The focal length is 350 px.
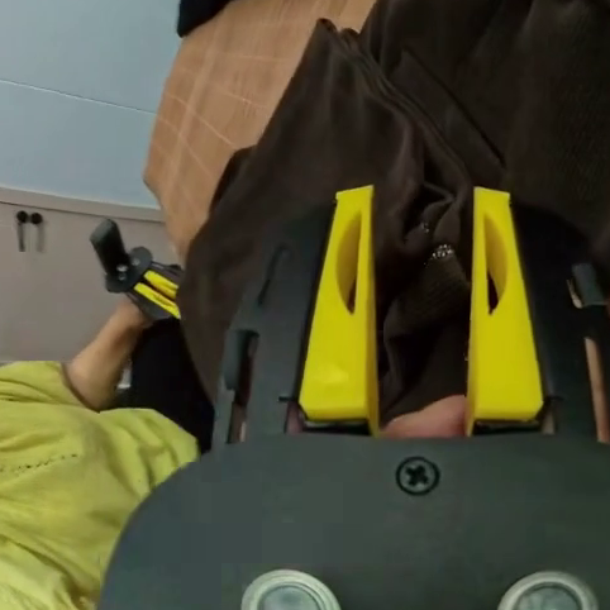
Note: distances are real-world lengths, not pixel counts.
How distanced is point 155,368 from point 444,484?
0.732 meters

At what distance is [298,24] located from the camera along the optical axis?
0.352m

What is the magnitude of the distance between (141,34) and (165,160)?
89.3 centimetres

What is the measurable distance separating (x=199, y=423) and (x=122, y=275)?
29.1 centimetres

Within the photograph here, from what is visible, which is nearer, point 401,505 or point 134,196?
point 401,505

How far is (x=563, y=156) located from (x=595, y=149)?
14 millimetres

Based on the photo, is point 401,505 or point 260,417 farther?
point 260,417

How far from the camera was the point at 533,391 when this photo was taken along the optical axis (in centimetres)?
5.9

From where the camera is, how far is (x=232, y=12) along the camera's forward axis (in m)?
0.565

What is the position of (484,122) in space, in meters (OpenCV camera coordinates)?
(0.084, -0.088, 0.137)

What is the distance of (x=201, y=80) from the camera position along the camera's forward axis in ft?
2.175

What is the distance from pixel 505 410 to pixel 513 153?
0.121 meters

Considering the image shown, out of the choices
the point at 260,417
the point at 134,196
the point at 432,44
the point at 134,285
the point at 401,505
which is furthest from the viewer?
the point at 134,196

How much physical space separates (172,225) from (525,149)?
0.750 meters

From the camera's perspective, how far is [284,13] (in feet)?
1.260

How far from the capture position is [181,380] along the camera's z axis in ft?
2.240

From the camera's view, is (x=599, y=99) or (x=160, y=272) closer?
(x=599, y=99)

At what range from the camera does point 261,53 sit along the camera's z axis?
433 mm

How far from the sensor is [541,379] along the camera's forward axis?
0.060 m

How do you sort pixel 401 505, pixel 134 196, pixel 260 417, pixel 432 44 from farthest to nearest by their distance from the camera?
pixel 134 196 > pixel 432 44 > pixel 260 417 > pixel 401 505

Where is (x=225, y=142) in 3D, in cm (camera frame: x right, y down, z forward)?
(-13.6, -24.1, 51.7)

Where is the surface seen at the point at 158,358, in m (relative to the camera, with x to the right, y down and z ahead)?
(-0.291, 0.114, 0.700)

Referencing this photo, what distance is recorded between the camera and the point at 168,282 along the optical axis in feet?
1.942
